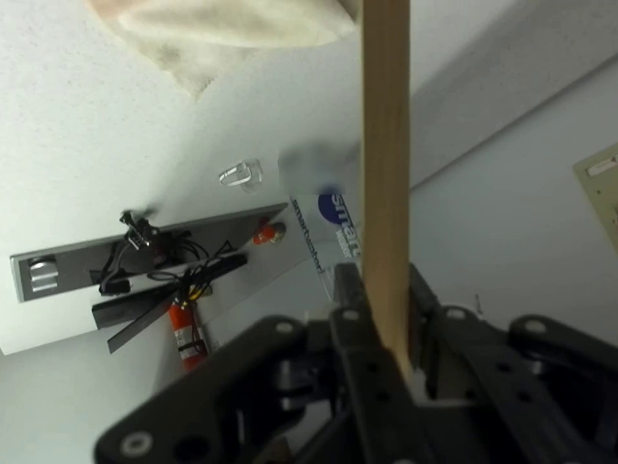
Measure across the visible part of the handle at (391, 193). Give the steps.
True size ≈ 1.3 cm
Opposite edges: (363, 194), (408, 193)
Size in pixels = √((408 - 363)² + (194 - 193)²) = 45 px
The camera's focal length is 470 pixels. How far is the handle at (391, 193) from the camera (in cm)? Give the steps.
Depth = focal length × true size / size in pixels = 470 × 1.3 / 45 = 13.6 cm
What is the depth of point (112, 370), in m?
1.514
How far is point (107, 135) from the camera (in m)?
0.505
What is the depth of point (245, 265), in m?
1.310
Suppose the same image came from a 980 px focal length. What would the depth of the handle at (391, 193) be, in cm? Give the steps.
Depth = focal length × true size / size in pixels = 980 × 1.3 / 45 = 28.3 cm
